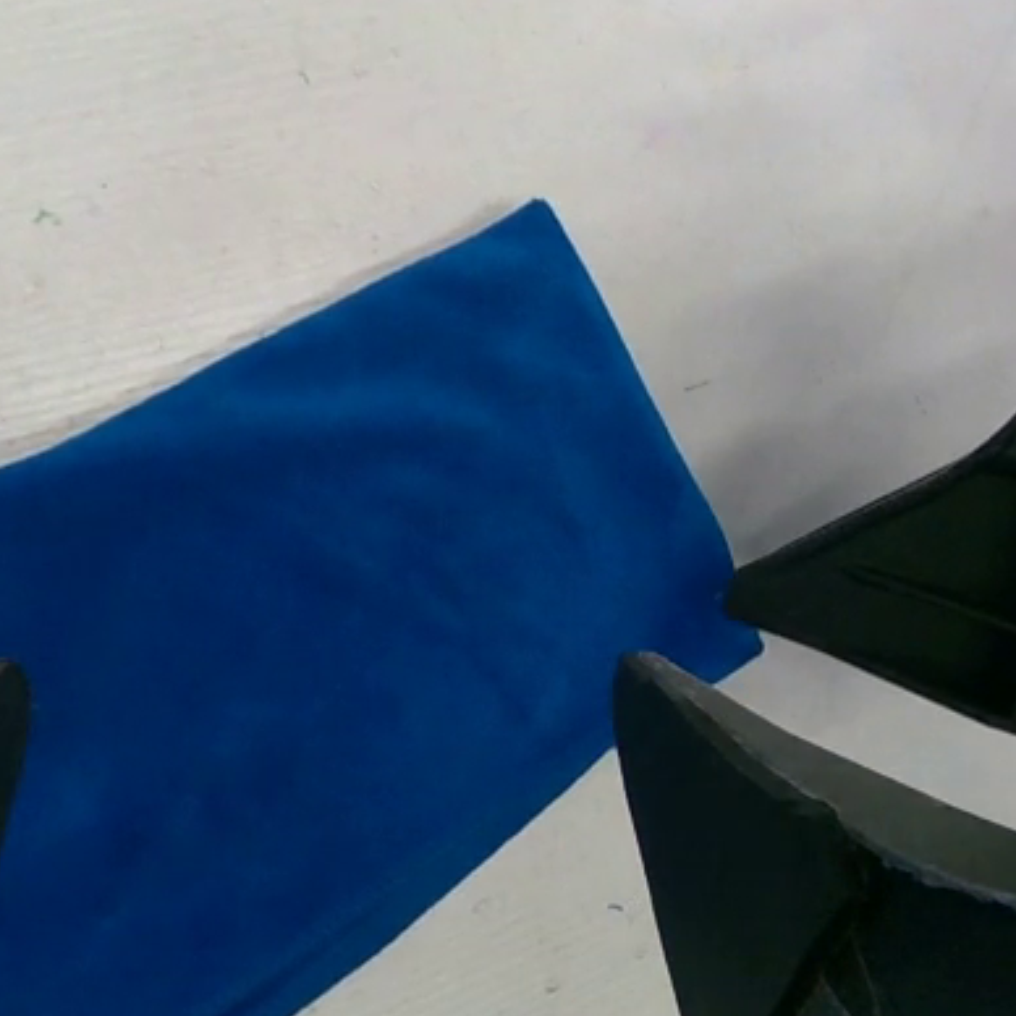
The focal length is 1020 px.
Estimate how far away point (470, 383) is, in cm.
29.6
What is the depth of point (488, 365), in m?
0.300
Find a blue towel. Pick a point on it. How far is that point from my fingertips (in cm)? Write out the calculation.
Where the fingertips would meet: pixel (321, 672), depth ≈ 14.8 cm
Blue towel: pixel (318, 606), depth ≈ 27.7 cm
Forward = object depth - fingertip depth = 27.7 - 14.8 = 12.9 cm
Right of the fingertips ≈ -0.8 cm
Down from the fingertips ≈ 0.3 cm
Straight-line distance = sqrt(forward^2 + right^2 + down^2) = sqrt(12.9^2 + (-0.8)^2 + 0.3^2) = 12.9 cm
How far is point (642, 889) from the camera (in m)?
0.322
